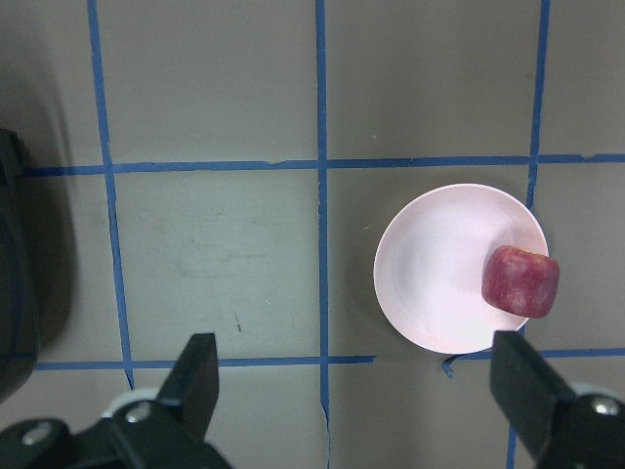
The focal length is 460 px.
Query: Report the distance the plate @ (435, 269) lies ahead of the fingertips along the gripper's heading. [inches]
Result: 14.6
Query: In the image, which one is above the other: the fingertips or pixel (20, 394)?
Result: the fingertips
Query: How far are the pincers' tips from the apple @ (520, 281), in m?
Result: 0.365
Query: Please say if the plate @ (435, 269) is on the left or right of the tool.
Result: right
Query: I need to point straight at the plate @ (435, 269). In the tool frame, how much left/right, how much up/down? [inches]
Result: right: 4.5, then down: 3.2
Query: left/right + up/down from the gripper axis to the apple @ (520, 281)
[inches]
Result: right: 7.3, then down: 2.9
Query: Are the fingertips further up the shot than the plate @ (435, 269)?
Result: no
